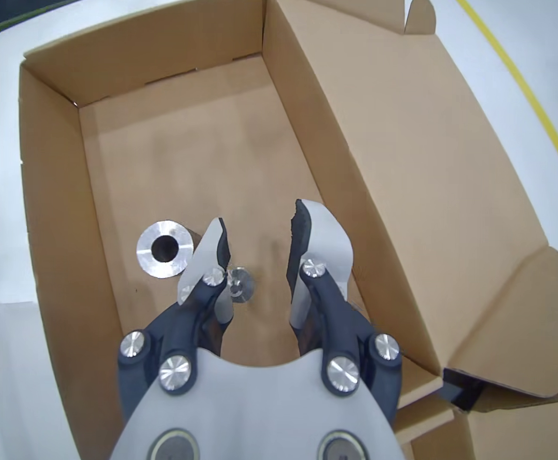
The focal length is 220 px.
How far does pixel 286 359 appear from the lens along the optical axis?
0.605ft

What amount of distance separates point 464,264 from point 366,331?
0.435 ft

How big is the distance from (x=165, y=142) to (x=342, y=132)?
167 millimetres

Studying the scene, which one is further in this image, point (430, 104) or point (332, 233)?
point (430, 104)

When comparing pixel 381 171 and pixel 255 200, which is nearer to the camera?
pixel 381 171

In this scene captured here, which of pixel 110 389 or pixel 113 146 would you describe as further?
pixel 113 146

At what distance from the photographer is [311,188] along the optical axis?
0.209m

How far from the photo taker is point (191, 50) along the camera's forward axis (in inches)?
7.87

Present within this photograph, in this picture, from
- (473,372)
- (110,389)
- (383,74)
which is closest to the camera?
(473,372)

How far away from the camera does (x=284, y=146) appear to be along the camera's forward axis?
214mm

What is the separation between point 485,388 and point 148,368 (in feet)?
0.589

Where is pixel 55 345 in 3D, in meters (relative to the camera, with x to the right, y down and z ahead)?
(-0.132, 0.069, 0.121)

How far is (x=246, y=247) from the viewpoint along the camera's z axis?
0.198 metres

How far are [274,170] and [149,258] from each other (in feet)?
0.421

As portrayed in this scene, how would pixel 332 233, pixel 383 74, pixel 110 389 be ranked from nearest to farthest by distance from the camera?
1. pixel 332 233
2. pixel 110 389
3. pixel 383 74

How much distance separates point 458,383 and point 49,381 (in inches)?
12.24

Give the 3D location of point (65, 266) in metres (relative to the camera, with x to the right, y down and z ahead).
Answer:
(-0.150, 0.026, 0.147)

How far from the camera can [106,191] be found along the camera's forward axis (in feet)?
0.650

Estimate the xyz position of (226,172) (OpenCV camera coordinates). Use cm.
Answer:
(-5.0, -5.5, 20.8)

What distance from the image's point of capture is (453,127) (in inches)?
8.70

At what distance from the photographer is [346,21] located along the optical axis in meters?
0.203

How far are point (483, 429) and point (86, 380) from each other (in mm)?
252

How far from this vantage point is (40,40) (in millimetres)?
222
